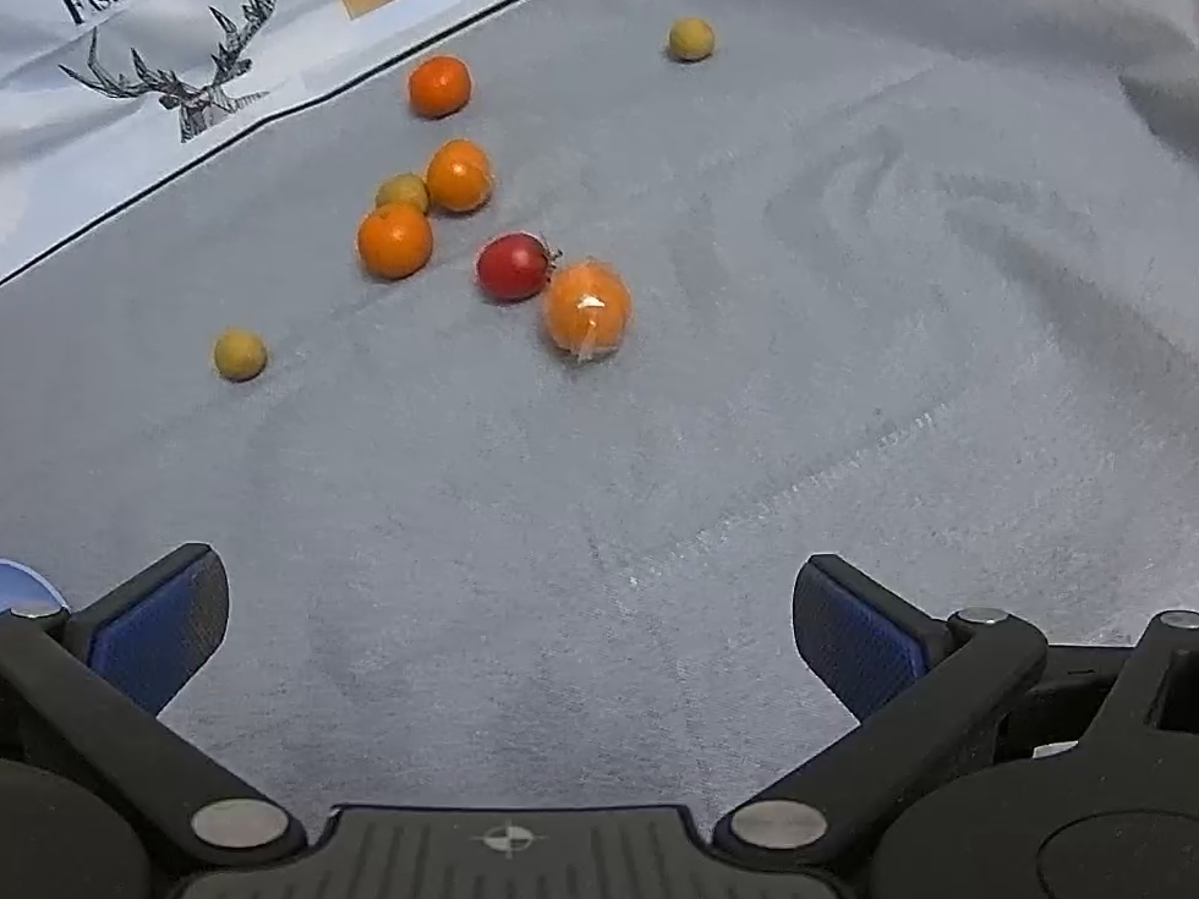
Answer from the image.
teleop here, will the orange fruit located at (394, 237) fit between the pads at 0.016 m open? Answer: no
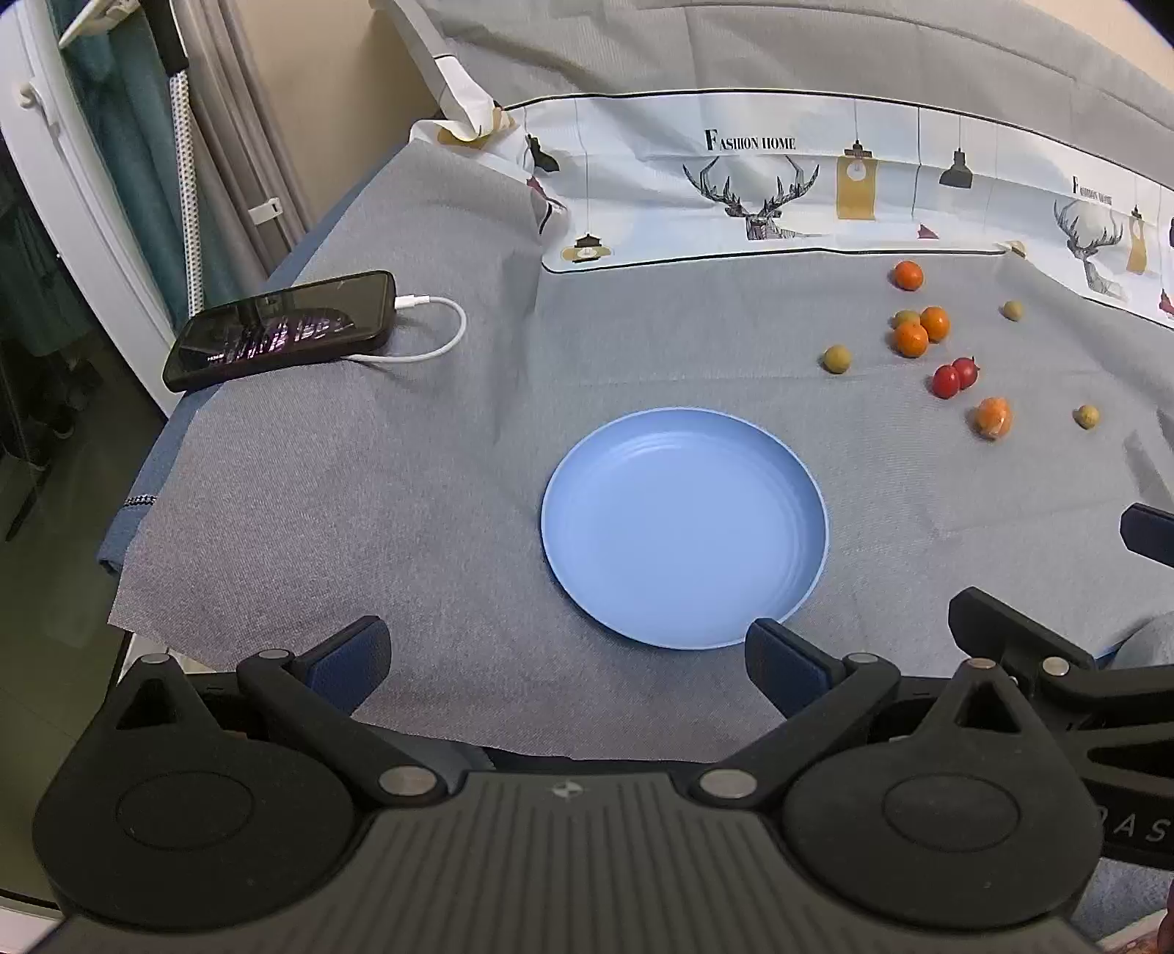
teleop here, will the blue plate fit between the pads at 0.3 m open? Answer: yes
